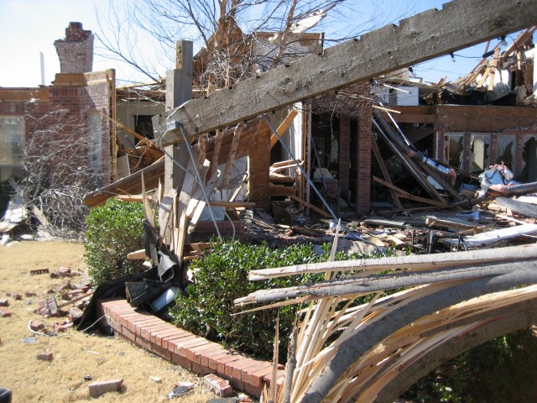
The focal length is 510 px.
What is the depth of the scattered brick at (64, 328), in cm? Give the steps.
Edges: (53, 331), (72, 322)
True size ~ 22.4 cm
Size in pixels = sqrt((72 - 53)**2 + (331 - 322)**2) = 21 px
Depth = focal length * true size / size in pixels = 510 * 22.4 / 21 = 544.0 cm
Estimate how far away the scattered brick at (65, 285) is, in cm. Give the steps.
Edges: (57, 289), (72, 286)
True size ~ 21.9 cm
Size in pixels = sqrt((72 - 57)**2 + (289 - 286)**2) = 15 px
Depth = focal length * true size / size in pixels = 510 * 21.9 / 15 = 744.6 cm
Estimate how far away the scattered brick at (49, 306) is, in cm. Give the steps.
Edges: (48, 295), (48, 316)
True size ~ 24.9 cm
Size in pixels = 316 - 295 = 21 px
Depth = focal length * true size / size in pixels = 510 * 24.9 / 21 = 604.7 cm
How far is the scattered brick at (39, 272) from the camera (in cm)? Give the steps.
Edges: (29, 272), (49, 270)
True size ~ 31.0 cm
Size in pixels = sqrt((49 - 29)**2 + (272 - 270)**2) = 20 px
Depth = focal length * true size / size in pixels = 510 * 31.0 / 20 = 790.5 cm
